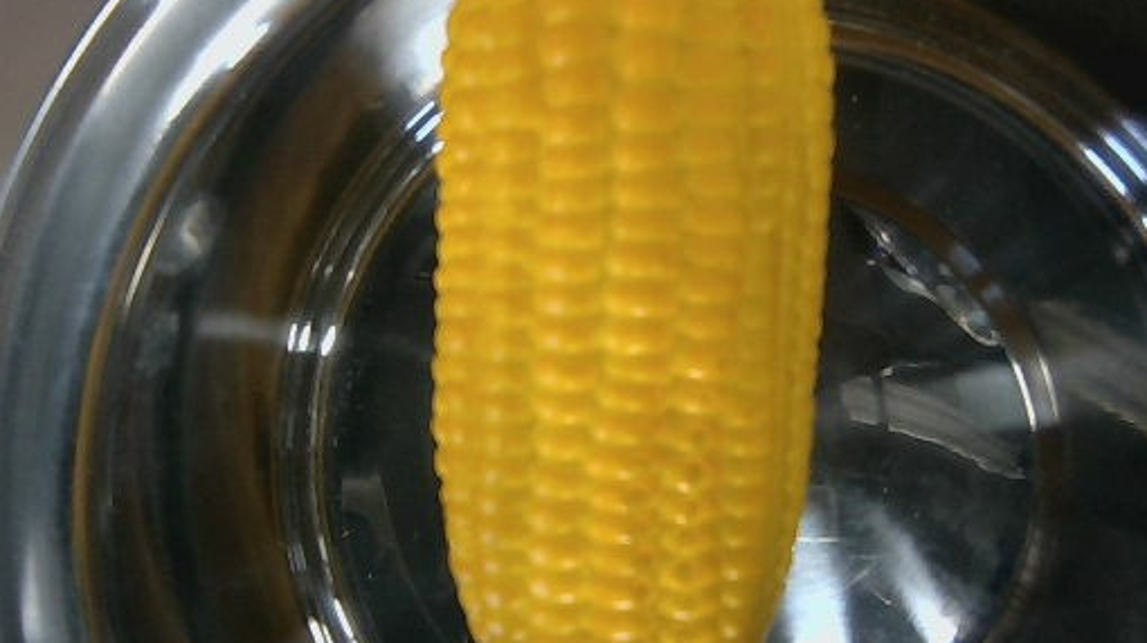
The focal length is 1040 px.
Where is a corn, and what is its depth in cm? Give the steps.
Pixel: (633, 331)
Opposite edges: (432, 366), (815, 371)
Span in pixels = sqrt((815 - 432)^2 + (371 - 366)^2) = 383 px
Real span: about 5.1 cm
Distance from the camera = focal length * real span / span in pixels = 1040 * 5.1 / 383 = 13.8 cm
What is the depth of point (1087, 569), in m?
0.207
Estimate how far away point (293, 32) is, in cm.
17.4
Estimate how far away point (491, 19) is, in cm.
12.9
